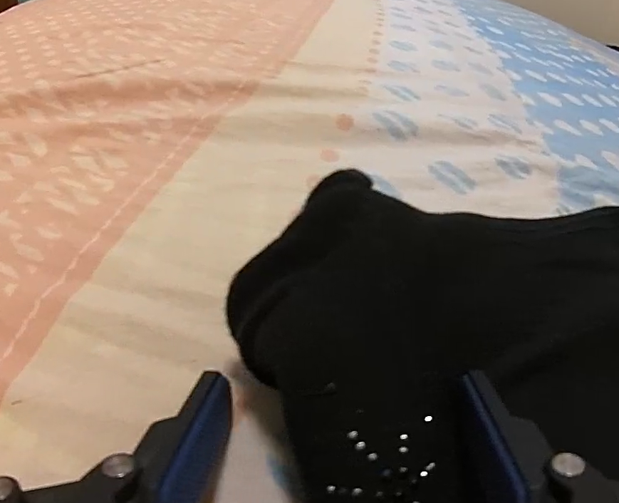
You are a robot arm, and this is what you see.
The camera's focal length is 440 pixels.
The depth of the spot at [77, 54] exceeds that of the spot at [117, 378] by 5.9 in.
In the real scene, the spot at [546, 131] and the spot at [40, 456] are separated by 15.9 in, point to point.
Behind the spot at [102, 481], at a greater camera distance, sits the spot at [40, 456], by 1.1 in.
